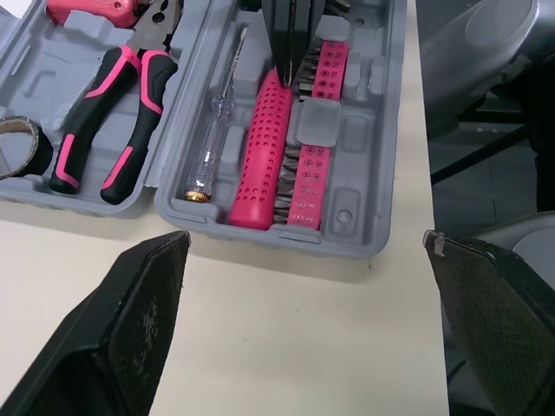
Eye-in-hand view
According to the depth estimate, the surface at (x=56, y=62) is 22.1 cm from the camera.
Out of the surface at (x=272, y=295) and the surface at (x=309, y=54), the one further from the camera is the surface at (x=309, y=54).
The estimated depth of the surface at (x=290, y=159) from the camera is 19.1 cm.
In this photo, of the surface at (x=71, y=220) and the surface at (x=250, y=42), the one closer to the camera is the surface at (x=71, y=220).
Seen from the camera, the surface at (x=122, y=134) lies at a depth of 19.9 cm.
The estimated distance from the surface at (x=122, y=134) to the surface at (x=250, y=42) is 9.8 cm.
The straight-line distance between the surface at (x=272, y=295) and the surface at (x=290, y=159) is 7.4 cm.
